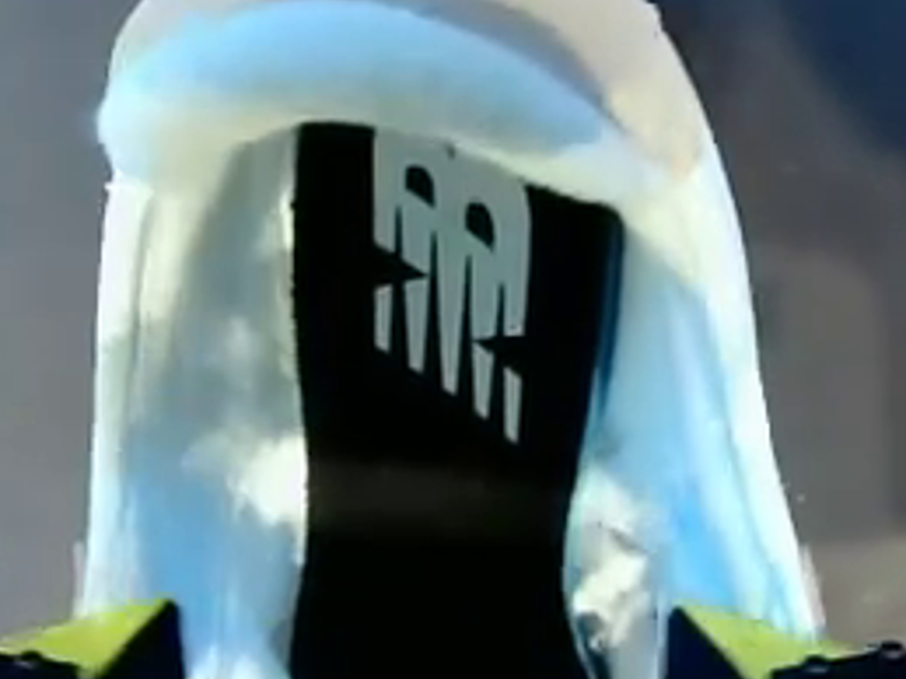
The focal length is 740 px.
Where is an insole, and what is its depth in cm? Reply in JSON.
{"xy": [453, 285], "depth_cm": 12.8}
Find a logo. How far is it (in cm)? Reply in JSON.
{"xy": [446, 208], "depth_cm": 12.4}
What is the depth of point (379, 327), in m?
0.134
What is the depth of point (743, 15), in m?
0.146
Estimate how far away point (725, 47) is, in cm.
14.9
